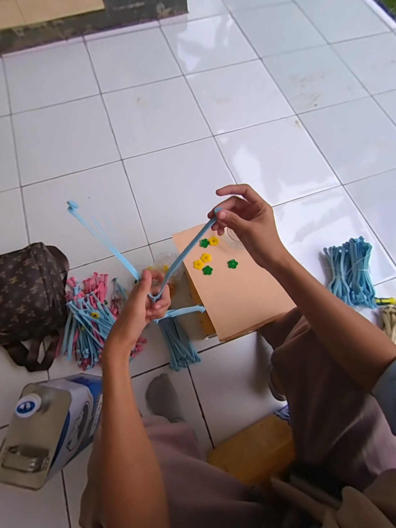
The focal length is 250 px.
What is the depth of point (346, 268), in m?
0.740
